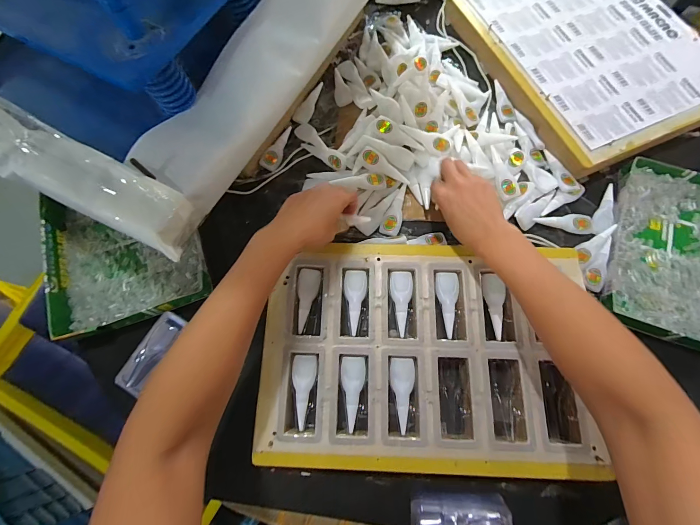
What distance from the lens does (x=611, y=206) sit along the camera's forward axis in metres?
0.485

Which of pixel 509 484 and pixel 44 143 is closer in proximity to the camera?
pixel 44 143

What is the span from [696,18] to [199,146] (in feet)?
8.545

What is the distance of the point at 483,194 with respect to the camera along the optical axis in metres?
0.406

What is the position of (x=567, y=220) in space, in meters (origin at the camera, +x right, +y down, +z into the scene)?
(0.323, -0.062, 0.480)

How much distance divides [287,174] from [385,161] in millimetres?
163

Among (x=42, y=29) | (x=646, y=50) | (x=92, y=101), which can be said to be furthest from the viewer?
(x=646, y=50)

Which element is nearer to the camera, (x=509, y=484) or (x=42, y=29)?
(x=42, y=29)

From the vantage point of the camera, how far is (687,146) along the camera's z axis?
538 millimetres

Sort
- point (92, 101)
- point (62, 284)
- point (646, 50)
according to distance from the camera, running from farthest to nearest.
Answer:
point (646, 50) > point (62, 284) > point (92, 101)

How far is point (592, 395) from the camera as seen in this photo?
0.965ft

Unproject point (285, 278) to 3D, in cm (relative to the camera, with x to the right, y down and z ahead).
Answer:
(-8.7, 2.2, 43.7)

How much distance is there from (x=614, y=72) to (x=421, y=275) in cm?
47.6

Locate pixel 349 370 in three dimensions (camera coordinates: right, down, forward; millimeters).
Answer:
(-1, 136, 409)

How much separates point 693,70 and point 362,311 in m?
0.664

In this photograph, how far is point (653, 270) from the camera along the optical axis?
0.463 m

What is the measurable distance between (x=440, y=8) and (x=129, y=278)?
727mm

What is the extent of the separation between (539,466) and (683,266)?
1.174 feet

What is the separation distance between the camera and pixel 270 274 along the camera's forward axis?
329 mm

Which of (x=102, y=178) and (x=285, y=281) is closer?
(x=102, y=178)

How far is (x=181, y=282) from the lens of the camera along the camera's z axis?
1.531ft

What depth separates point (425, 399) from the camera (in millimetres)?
392

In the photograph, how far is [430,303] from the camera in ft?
1.390
